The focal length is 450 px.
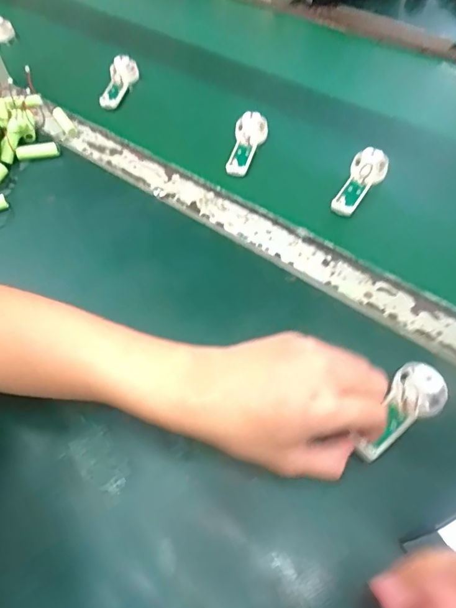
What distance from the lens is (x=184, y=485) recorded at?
34.1cm

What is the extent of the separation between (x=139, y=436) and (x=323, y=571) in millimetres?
166

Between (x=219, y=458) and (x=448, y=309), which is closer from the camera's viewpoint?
(x=219, y=458)

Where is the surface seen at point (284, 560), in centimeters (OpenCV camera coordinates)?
(4.0, 18.1, 31.6)

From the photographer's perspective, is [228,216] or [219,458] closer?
[219,458]

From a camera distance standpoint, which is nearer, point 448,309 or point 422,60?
point 448,309

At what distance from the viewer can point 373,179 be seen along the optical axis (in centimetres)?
50.0

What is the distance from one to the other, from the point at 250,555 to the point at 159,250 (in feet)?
0.947

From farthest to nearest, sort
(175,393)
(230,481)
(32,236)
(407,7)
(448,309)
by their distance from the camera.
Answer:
(407,7), (32,236), (448,309), (230,481), (175,393)

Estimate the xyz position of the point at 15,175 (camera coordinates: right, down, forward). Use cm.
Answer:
(-24.6, -14.9, 51.7)

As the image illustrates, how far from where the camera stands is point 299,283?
0.435 metres

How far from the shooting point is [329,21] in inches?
28.56

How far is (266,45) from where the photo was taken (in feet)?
2.649

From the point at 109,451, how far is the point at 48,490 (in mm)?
53

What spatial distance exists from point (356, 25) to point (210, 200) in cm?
43.7

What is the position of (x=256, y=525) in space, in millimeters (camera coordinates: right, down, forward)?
(21, 162, 328)

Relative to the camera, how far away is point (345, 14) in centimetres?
71.3

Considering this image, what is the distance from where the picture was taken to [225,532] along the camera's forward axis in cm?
32.6

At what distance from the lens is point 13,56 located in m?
0.772

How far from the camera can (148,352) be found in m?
0.316

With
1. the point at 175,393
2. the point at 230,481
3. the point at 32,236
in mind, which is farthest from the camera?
the point at 32,236

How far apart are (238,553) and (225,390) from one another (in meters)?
0.127

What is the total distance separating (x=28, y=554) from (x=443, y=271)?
645 millimetres
